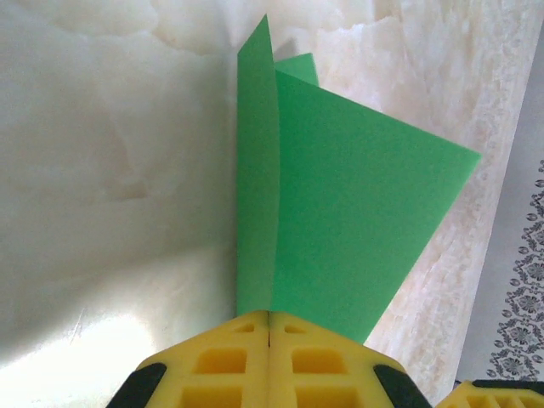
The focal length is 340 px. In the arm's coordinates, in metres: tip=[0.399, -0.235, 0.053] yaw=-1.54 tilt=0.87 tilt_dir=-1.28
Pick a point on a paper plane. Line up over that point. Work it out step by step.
Paper plane: pixel (356, 221)
Going straight down, the gripper lands at: (191, 287)
Error right in the image ~ 0.033 m
Error up in the image ~ 0.026 m
Image right, in the arm's axes = (cos(yaw), sin(yaw)) = (cos(-1.54), sin(-1.54)) = (0.031, -1.000)
Image up, in the arm's axes = (-sin(yaw), cos(yaw)) = (1.000, 0.031)
Move = error right * image right + error up * image up = 0.033 * (0.031, -1.000) + 0.026 * (1.000, 0.031) = (0.027, -0.032) m
New position = tip + move = (0.399, -0.235) + (0.027, -0.032) = (0.426, -0.267) m
Length of the move = sqrt(0.027**2 + (-0.032)**2) = 0.042 m
Lined up already (within 0.02 m)? 0.042 >= 0.02, so no
